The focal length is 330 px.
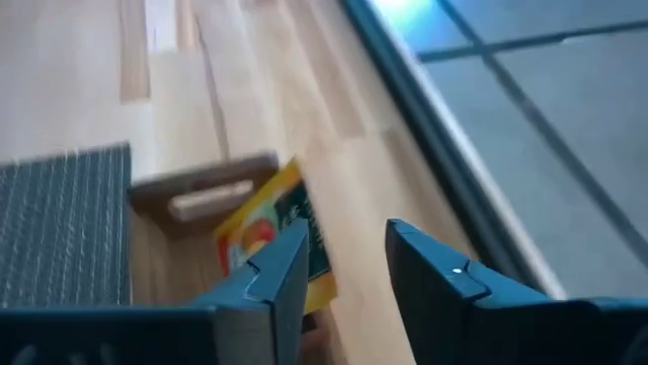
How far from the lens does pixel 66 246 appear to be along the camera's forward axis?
0.19 m

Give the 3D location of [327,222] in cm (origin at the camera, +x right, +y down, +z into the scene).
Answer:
(0.4, 2.7, 21.5)

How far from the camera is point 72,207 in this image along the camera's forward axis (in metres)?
0.21

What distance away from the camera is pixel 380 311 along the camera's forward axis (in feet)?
0.62

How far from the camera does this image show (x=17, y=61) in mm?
265

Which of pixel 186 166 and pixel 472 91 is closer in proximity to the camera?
pixel 186 166

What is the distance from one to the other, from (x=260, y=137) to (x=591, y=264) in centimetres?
133.7

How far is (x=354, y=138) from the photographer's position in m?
0.25

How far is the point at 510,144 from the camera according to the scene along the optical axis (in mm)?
1353

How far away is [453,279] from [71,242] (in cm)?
21.7

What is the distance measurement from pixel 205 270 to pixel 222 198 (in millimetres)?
47

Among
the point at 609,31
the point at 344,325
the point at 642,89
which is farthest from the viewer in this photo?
the point at 609,31

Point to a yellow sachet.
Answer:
(278, 228)

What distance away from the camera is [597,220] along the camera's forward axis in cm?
119.9

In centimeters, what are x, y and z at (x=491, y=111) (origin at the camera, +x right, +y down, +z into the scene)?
(74.6, -30.6, 144.0)

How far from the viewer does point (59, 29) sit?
287 millimetres

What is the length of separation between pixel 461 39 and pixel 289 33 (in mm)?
1650

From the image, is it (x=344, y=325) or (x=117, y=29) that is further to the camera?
(x=117, y=29)
